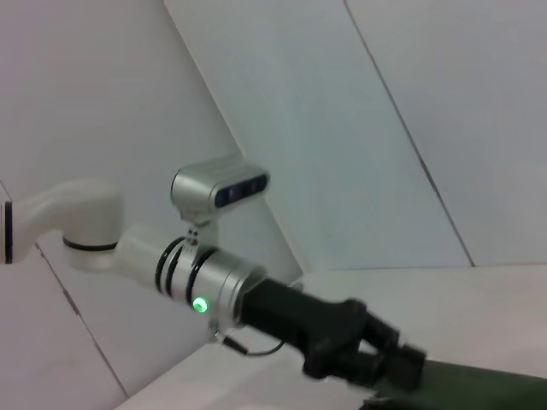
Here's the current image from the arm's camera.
Report the depth value at the point at (506, 162). In millimeters, please.
=> about 613 millimeters
Report the depth value at the point at (135, 20). In millimeters, please.
=> about 935 millimeters
Report the depth value at the point at (393, 296). In millimeters, please.
=> about 723 millimeters
Report the depth value at the point at (146, 137). In millimeters, please.
=> about 918 millimeters
Report the depth value at the point at (414, 186). In millimeters, please.
=> about 731 millimeters
Report the depth value at the point at (14, 390). In millimeters, please.
=> about 782 millimeters
I need to know if the point at (62, 14) is closer than 600 millimeters to the camera.
=> no
dist the point at (14, 390) to the point at (414, 186), in millimeters?
=> about 665 millimeters
